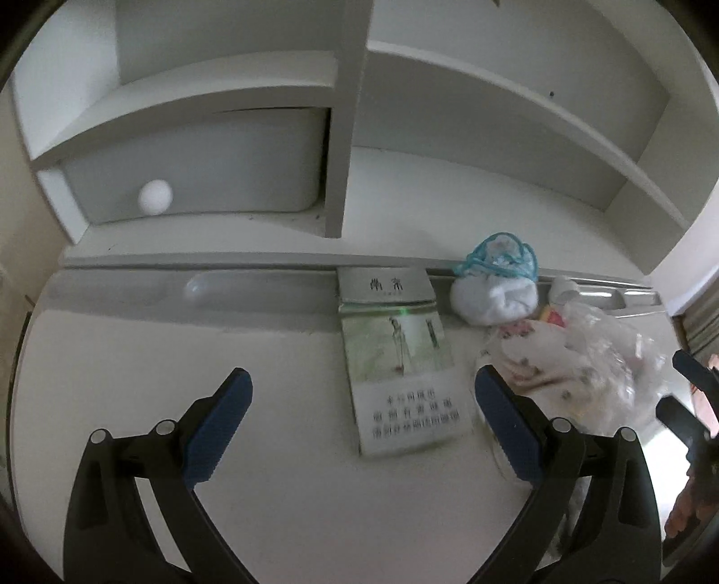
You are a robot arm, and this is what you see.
Check whether the point at 280,488 lies at a greater depth than the point at 236,139.
Nope.
Could you estimate how far the point at 190,245 is from the camera? (in cm)
Looking through the camera, the point at 190,245 is about 17.0 centimeters away.
Depth reading at the point at 388,404? (in cm)
From the lens, the point at 388,404 is about 13.8 centimeters away.
Given the point at 401,400 and the point at 313,521, return the one closer to the camera.
Of the point at 401,400 and the point at 313,521, nearest the camera position is the point at 313,521.
What depth does the camera see the point at 467,292 at? (in cm)
The depth of the point at 467,292 is 15.0 centimeters.
what is distance between the point at 467,292 and the point at 190,245
(in cm)
The segment joining the point at 467,292 and the point at 190,245 has a length of 18.8 centimeters.
